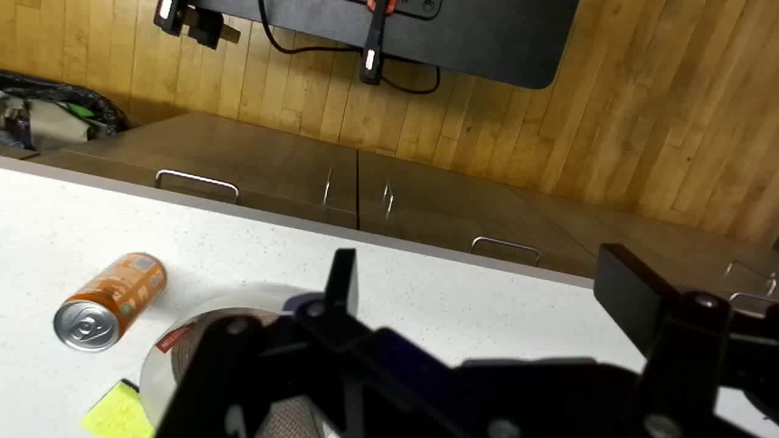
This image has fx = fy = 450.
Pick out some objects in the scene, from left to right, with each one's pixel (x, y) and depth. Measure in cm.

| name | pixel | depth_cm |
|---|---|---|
| black trash bag | [20, 86] | 111.6 |
| orange soda can | [95, 318] | 39.3 |

